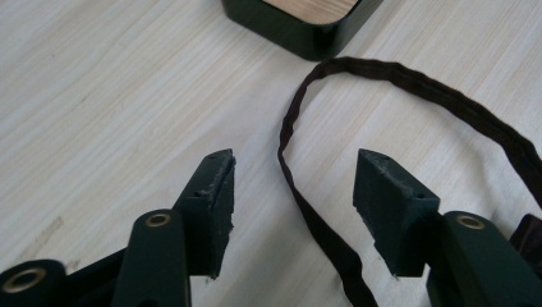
How far is the spot at pixel (28, 45) located from the spot at pixel (124, 223) (centimetres)?
16.6 cm
How far is the spot at pixel (286, 275) located from the spot at pixel (46, 210) (centimetres)?
14.0 cm
How far is the spot at pixel (37, 77) located from the spot at pixel (53, 214) (centimetres)?
10.4 cm
How far does the camera sit from the spot at pixel (53, 214) (centimetres)?
15.6 cm
Of the spot at pixel (37, 77) and the spot at pixel (46, 210), which sits deeper in the scene?
the spot at pixel (37, 77)
How far off is the spot at pixel (28, 45) from whoever took this picture (centimetres)?
20.6 cm
Depth estimate for the spot at pixel (286, 275), please. Report lengths in centimetres.
13.4 cm
Work out how far the spot at pixel (459, 251) is from the camera's viewpoint. Report lengths in centimetres.
5.8 cm
